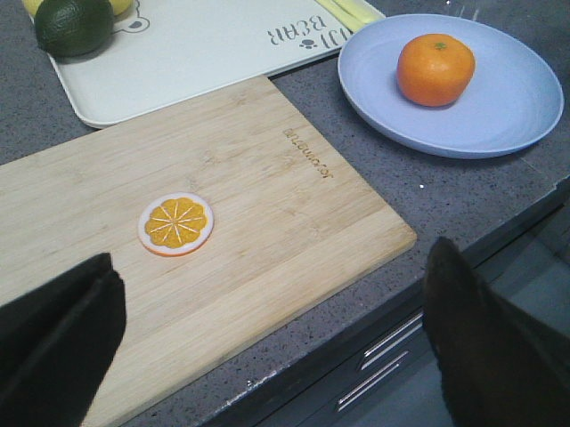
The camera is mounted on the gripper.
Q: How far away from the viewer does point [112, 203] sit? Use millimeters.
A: 350 millimeters
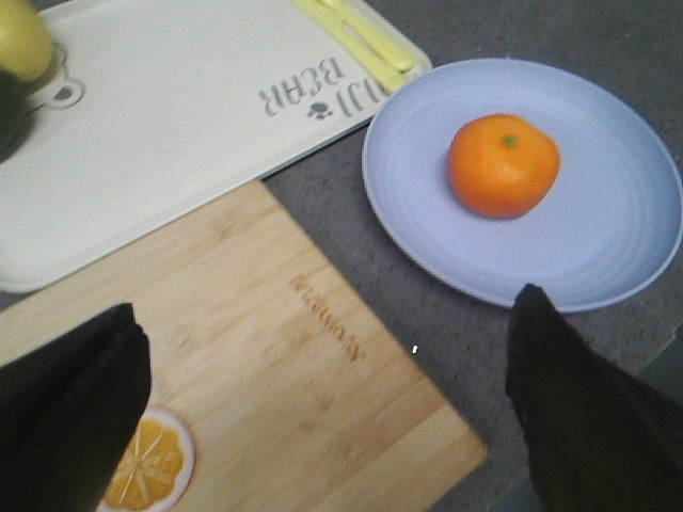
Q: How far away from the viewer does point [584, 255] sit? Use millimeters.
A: 369 millimeters
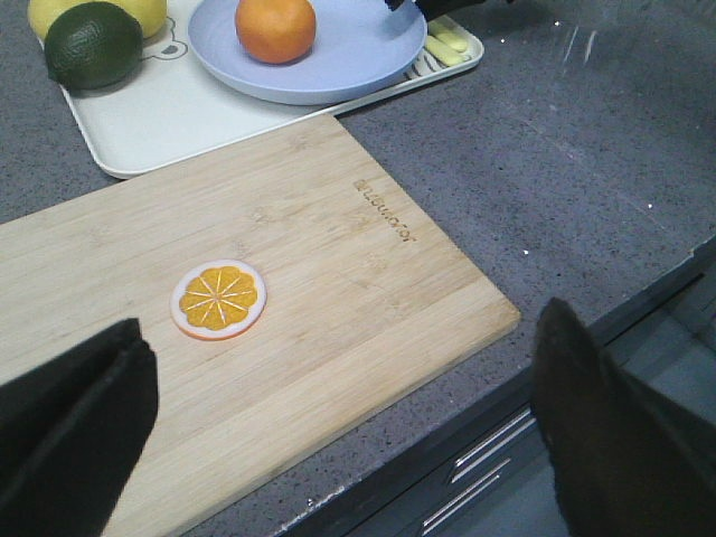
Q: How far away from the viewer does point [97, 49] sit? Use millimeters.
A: 455 millimeters
